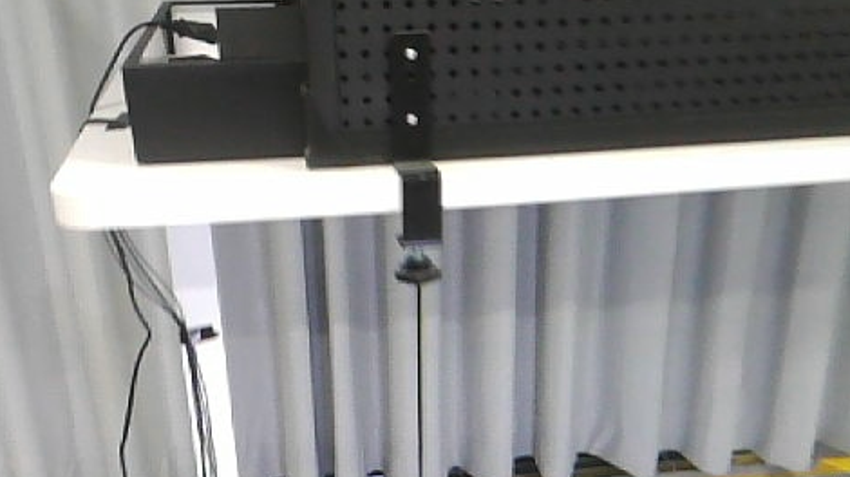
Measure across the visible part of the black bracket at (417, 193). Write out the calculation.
True span ≈ 18.0 cm
Opposite edges: (410, 31), (421, 282)
Span in the image = √((421 - 410)² + (282 - 31)²) = 251 px
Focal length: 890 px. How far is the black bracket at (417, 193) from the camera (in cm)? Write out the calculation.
Distance from the camera = focal length × true span / span in the image = 890 × 18.0 / 251 = 63.8 cm
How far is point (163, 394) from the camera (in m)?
1.527
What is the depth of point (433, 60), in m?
0.637
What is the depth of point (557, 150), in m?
0.681
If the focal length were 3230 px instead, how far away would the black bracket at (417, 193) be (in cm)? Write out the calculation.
Distance from the camera = focal length × true span / span in the image = 3230 × 18.0 / 251 = 231.6 cm
